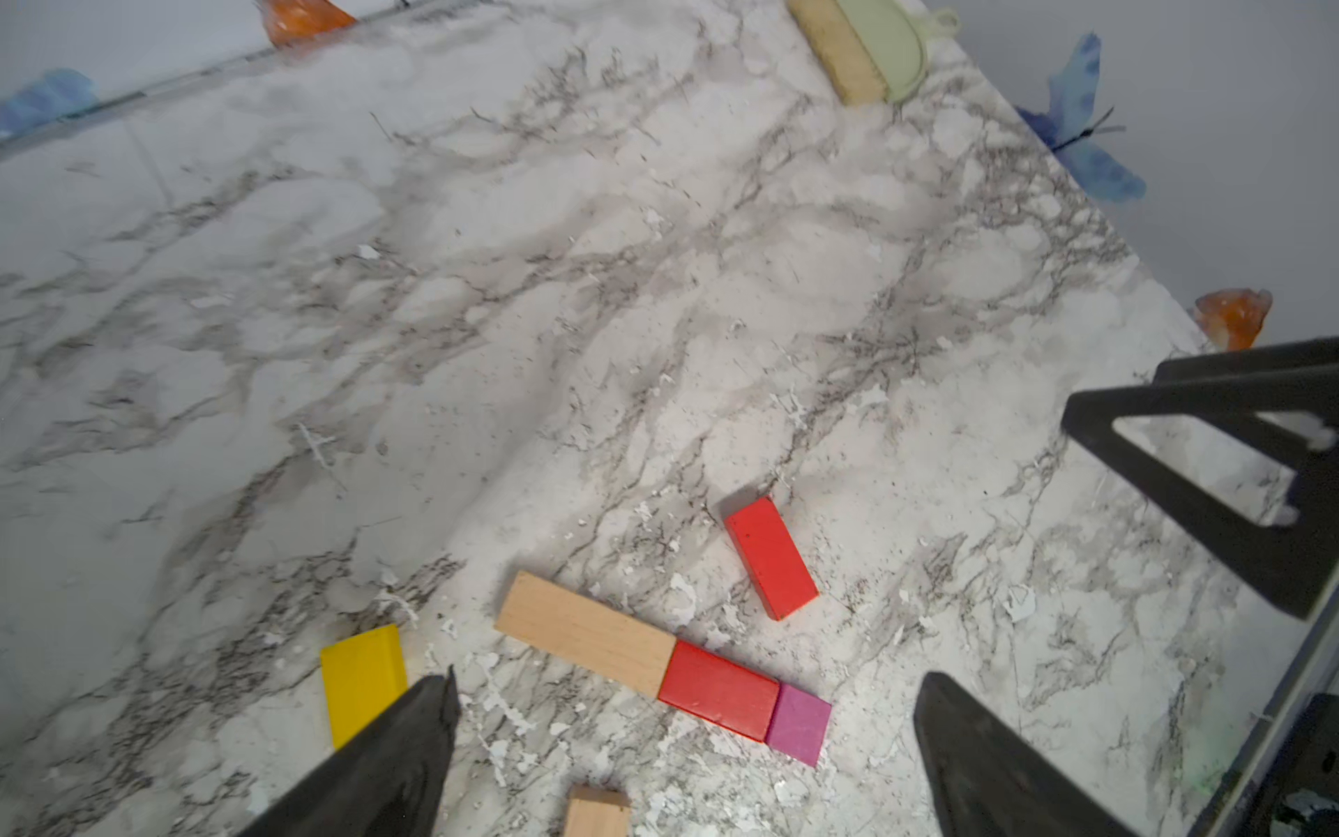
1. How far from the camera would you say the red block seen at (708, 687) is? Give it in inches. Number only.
9.6
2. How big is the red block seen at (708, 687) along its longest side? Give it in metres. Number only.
0.059
